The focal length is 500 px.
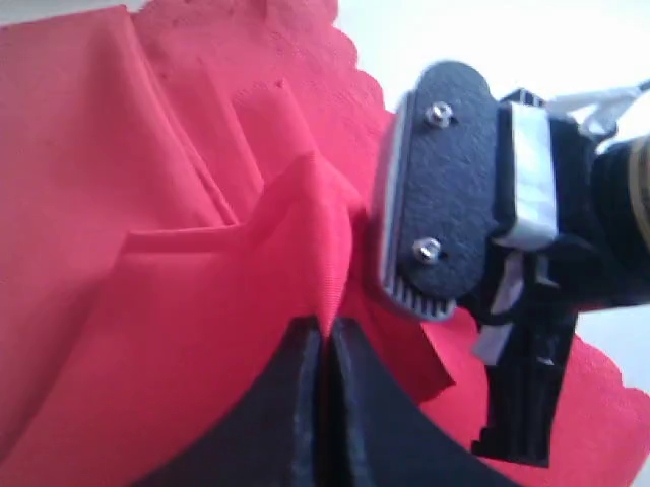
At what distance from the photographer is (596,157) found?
15.1 cm

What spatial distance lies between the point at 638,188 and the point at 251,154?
7.69 inches

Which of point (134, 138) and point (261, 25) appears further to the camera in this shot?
point (261, 25)

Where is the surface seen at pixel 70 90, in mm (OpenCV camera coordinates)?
(-134, -69, 268)

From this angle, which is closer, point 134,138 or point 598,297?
point 598,297

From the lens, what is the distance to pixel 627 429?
27.1 centimetres

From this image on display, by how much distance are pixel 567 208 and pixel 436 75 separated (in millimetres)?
53

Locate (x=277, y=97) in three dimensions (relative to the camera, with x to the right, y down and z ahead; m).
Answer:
(-0.028, -0.075, 0.306)

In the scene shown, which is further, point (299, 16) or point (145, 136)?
point (299, 16)

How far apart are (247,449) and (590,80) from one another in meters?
0.435

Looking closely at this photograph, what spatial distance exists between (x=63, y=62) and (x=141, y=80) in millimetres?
41

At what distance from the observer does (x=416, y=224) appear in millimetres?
134

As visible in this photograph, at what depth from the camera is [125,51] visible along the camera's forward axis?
0.934 feet

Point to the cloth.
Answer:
[153, 255]

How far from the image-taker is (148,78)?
284mm

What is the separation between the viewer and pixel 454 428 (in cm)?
23.7

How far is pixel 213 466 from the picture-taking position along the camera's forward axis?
61mm

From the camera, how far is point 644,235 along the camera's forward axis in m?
0.133
